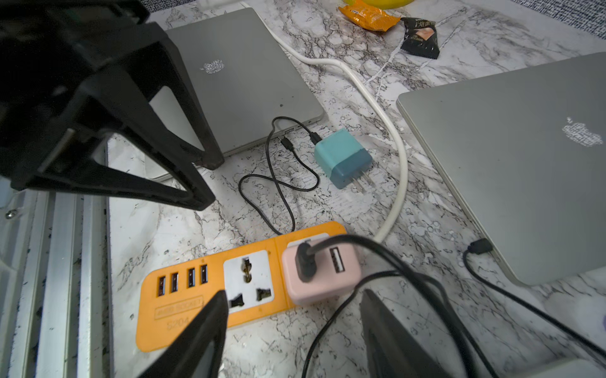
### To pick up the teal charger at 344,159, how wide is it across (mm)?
45

